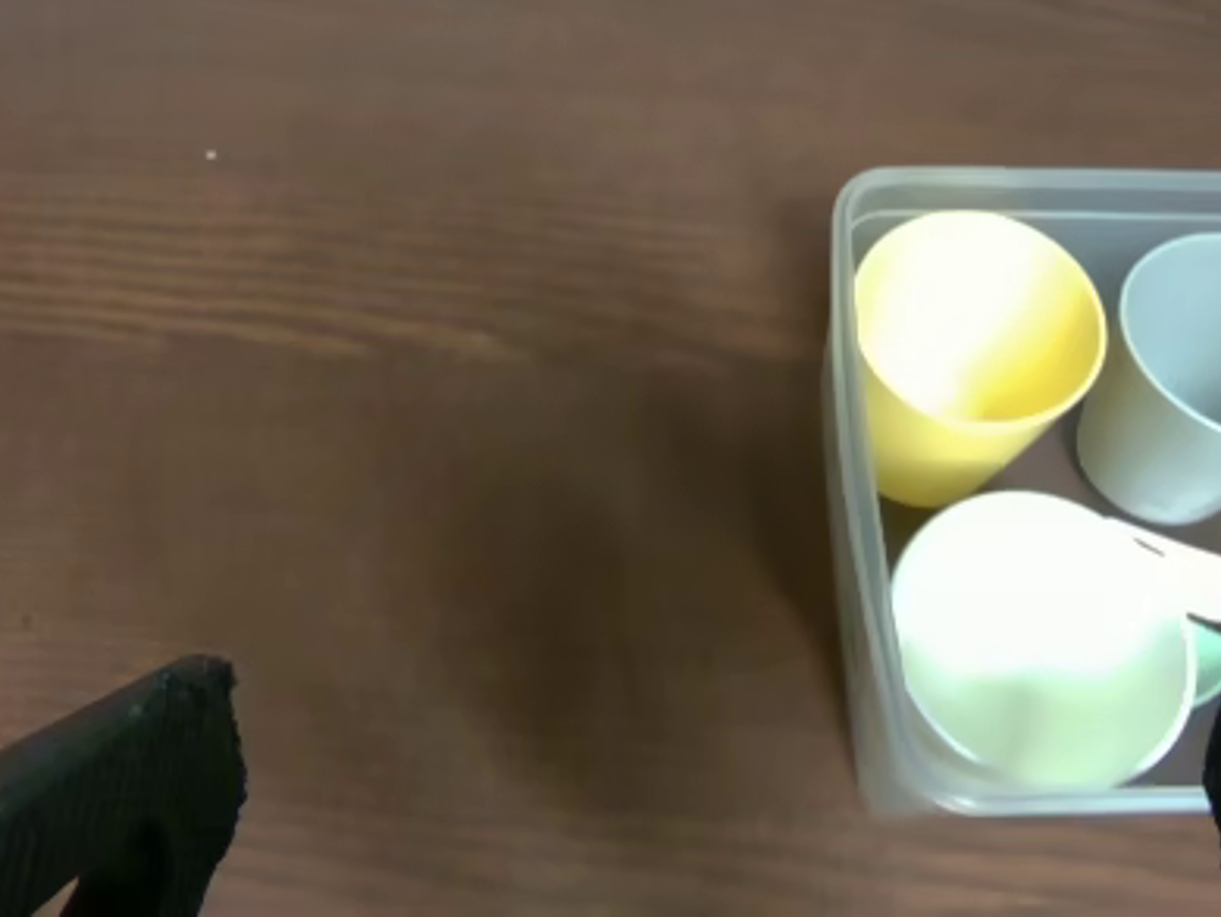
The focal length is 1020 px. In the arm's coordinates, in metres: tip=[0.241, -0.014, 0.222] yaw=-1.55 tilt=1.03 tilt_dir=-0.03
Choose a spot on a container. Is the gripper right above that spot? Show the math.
Container: pixel (856, 417)
Spot straight below the gripper: (644, 906)
Offset right in the image ~ 0.048 m
Offset up in the image ~ 0.106 m
Image right, in the arm's axes = (cos(yaw), sin(yaw)) = (cos(-1.55), sin(-1.55)) = (0.021, -1.000)
Image up, in the arm's axes = (-sin(yaw), cos(yaw)) = (1.000, 0.021)
Move = offset right * image right + offset up * image up = 0.048 * (0.021, -1.000) + 0.106 * (1.000, 0.021) = (0.107, -0.046) m
New position = tip + move = (0.241, -0.014) + (0.107, -0.046) = (0.348, -0.060) m
Length of the move = sqrt(0.107**2 + (-0.046)**2) = 0.116 m
Lined up (within 0.02 m)? 0.116 >= 0.02, so no
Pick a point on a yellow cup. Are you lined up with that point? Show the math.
Yellow cup: pixel (968, 348)
Spot straight below the gripper: (644, 906)
Offset right in the image ~ 0.107 m
Offset up in the image ~ 0.174 m
Image right, in the arm's axes = (cos(yaw), sin(yaw)) = (cos(-1.55), sin(-1.55)) = (0.021, -1.000)
Image up, in the arm's axes = (-sin(yaw), cos(yaw)) = (1.000, 0.021)
Move = offset right * image right + offset up * image up = 0.107 * (0.021, -1.000) + 0.174 * (1.000, 0.021) = (0.176, -0.103) m
New position = tip + move = (0.241, -0.014) + (0.176, -0.103) = (0.417, -0.117) m
Length of the move = sqrt(0.176**2 + (-0.103)**2) = 0.204 m
Lined up (within 0.02 m)? 0.204 >= 0.02, so no
